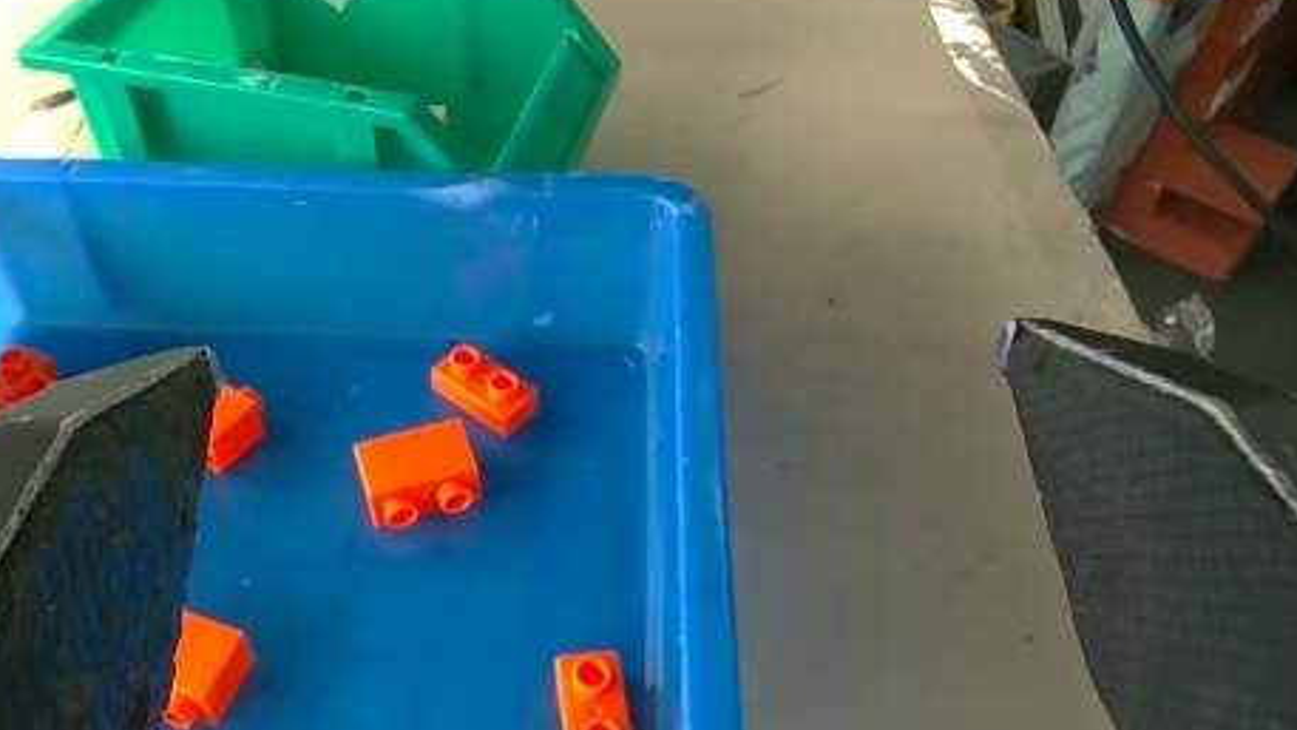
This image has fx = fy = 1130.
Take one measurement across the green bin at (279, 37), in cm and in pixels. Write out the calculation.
True span ≈ 18.6 cm
Edges: (44, 30), (609, 48)
Apparent span = √((609 − 44)² + (48 − 30)²) = 565 px
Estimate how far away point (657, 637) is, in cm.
26.4
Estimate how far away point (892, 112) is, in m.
0.428
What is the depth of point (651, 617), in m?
0.271
